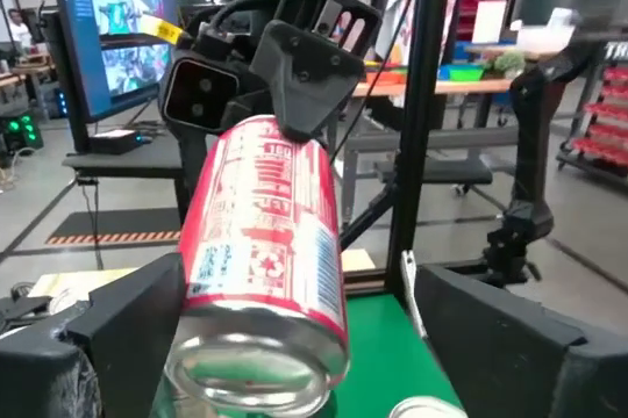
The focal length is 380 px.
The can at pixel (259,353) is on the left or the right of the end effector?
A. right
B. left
B
